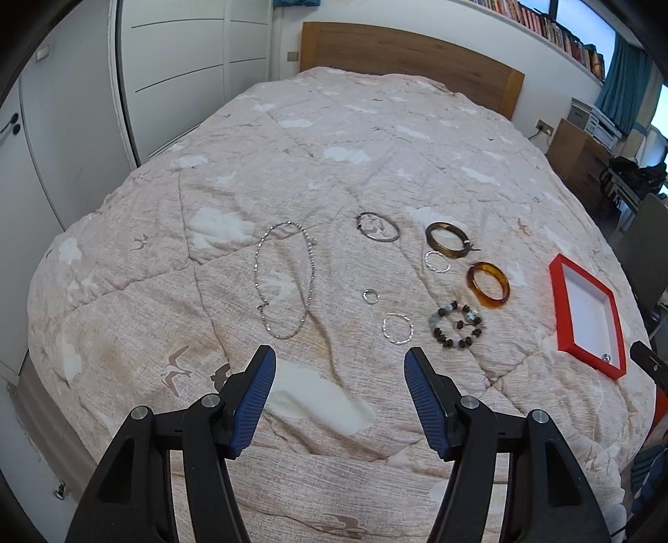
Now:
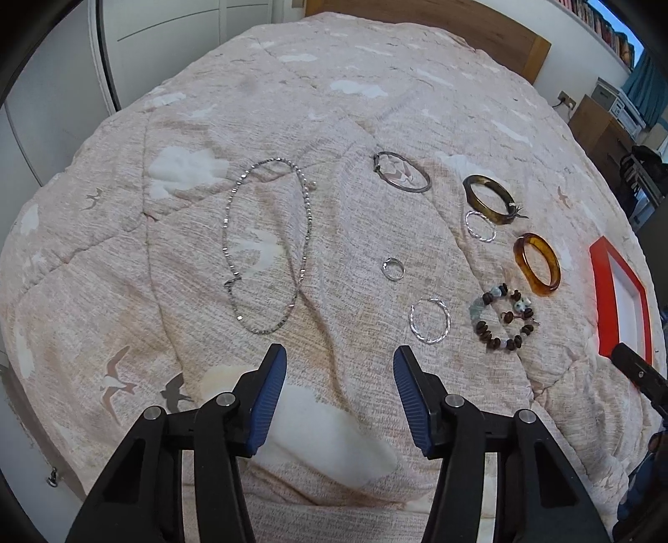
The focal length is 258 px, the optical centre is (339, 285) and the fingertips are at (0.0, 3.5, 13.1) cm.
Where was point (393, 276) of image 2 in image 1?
[370, 301]
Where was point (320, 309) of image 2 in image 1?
[322, 322]
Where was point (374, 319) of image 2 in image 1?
[357, 328]
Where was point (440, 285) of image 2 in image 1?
[405, 305]
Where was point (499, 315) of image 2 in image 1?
[452, 323]
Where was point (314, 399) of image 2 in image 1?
[319, 377]
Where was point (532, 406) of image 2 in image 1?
[488, 390]
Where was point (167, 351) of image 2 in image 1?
[217, 349]
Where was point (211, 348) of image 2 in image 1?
[250, 347]
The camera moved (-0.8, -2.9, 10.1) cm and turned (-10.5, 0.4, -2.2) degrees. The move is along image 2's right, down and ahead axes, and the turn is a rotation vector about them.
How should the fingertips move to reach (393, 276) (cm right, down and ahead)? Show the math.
Same point in image 1: (370, 301)
Lens distortion: small
With the camera's turn undone = (370, 301) rotated by (10.5, -0.4, 2.2) degrees = (369, 255)
Disparity in x = 369 - 393 = -24 px
Pixels from centre = 369 - 339 = 30 px
Depth = (focal length * move right - pixels from centre * move ahead) / disparity = (258 * (-0.8) - 30 * 10.1) / (-24) = (-206.4 - 303) / (-24) = -509.4 / (-24) = 21.2 cm
Right of the camera = (x - centre x) * depth / focal length = (393 - 339) * 21.2 / 258 = 4.4 cm
Down from the camera = (y - centre y) * depth / focal length = (276 - 285) * 21.2 / 258 = -0.7 cm
From the fingertips = (right, down, depth) - fingertips = (4.4, -0.7, 21.2) - (0.0, 3.5, 13.1) = (4.4, -4.2, 8.1) cm
Between the fingers? no
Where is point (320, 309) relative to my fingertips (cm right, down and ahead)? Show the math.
Same point in image 1: (322, 322)
Lens distortion: small
With the camera's turn undone = (322, 322) rotated by (10.5, -0.4, 2.2) degrees = (320, 274)
Disparity in y = 274 - 309 = -35 px
Pixels from centre = 274 - 285 = -11 px
Depth = (focal length * move down - pixels from centre * move ahead) / disparity = (258 * (-2.9) - (-11) * 10.1) / (-35) = (-748.2 - (-111.1)) / (-35) = -637.1 / (-35) = 18.2 cm
Right of the camera = (x - centre x) * depth / focal length = (320 - 339) * 18.2 / 258 = -1.3 cm
Down from the camera = (y - centre y) * depth / focal length = (309 - 285) * 18.2 / 258 = 1.7 cm
From the fingertips = (right, down, depth) - fingertips = (-1.3, 1.7, 18.2) - (0.0, 3.5, 13.1) = (-1.3, -1.8, 5.1) cm
Between the fingers? no
